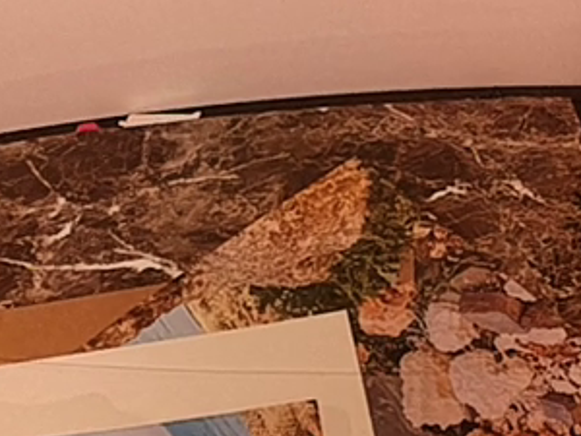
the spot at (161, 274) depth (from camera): 15 in.
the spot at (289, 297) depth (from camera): 15 in.
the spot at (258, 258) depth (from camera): 15 in.
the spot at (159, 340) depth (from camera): 14 in.
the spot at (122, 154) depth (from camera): 18 in.
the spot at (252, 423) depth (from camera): 13 in.
